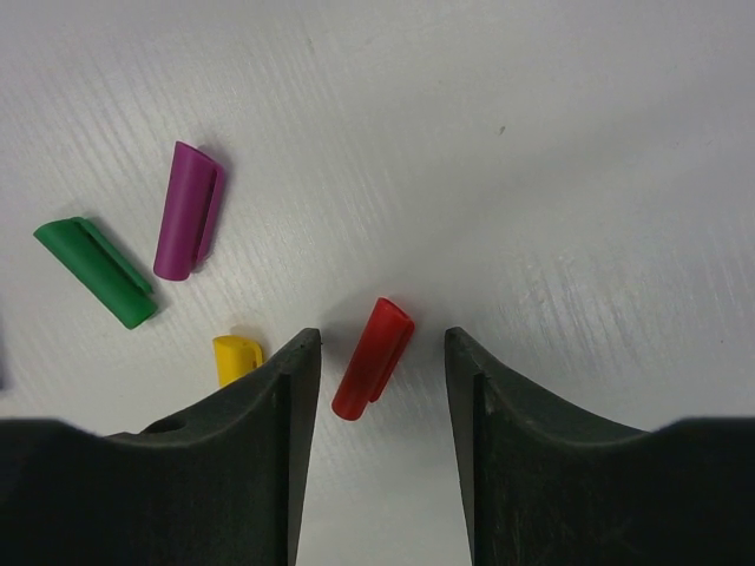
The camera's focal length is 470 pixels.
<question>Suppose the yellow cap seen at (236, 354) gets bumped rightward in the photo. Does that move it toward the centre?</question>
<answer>yes</answer>
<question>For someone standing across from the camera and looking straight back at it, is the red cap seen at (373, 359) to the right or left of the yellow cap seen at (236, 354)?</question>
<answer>left</answer>
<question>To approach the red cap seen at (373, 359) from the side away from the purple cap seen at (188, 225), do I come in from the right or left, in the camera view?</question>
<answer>right</answer>
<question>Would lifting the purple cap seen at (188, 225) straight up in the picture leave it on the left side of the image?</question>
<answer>yes</answer>
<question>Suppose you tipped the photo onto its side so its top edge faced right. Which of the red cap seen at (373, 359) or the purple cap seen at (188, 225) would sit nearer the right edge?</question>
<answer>the purple cap</answer>
